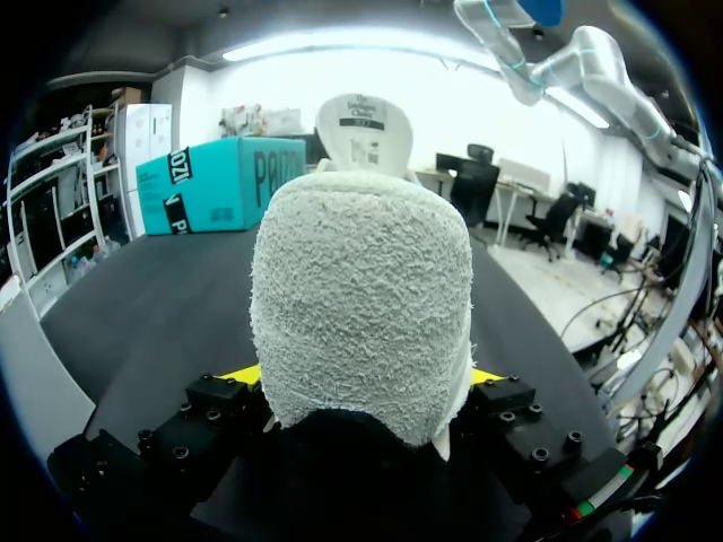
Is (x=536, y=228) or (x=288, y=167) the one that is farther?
(x=536, y=228)

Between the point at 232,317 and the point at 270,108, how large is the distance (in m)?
3.419

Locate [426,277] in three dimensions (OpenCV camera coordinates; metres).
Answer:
(0.015, 0.000, 0.056)

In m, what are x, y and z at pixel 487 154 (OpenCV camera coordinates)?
(1.115, -1.116, 1.731)

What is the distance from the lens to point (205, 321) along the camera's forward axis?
165mm

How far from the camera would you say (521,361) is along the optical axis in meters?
0.144

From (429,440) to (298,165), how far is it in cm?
66.0

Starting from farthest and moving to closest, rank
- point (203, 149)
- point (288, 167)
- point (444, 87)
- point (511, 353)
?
point (444, 87)
point (288, 167)
point (203, 149)
point (511, 353)

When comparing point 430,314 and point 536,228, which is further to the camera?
point 536,228

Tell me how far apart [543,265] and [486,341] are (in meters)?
2.877

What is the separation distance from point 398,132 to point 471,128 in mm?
3364

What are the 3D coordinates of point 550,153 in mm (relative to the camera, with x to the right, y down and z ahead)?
(2917, -1950, 2472)

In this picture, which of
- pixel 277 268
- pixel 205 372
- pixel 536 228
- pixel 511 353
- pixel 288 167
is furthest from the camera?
pixel 536 228

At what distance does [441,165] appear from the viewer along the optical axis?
8.312ft

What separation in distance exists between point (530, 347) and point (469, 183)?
2.169m

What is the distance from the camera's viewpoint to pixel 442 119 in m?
2.477

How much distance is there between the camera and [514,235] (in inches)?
116.45

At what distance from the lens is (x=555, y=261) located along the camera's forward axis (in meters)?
2.400

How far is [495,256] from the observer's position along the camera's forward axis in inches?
89.92

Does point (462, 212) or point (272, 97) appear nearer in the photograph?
point (462, 212)

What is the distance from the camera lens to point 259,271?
0.193 feet

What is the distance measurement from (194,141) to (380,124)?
148.20 inches

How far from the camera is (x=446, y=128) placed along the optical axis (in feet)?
8.293
